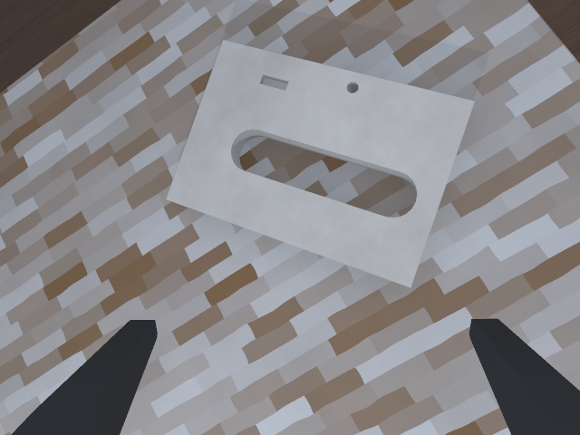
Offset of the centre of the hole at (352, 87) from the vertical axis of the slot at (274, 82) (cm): 6.5
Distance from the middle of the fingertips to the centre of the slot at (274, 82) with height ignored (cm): 18.0
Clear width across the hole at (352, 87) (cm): 0.9
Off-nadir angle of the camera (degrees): 15
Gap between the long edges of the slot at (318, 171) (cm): 3.5
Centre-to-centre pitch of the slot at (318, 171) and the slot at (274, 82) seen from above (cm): 8.4
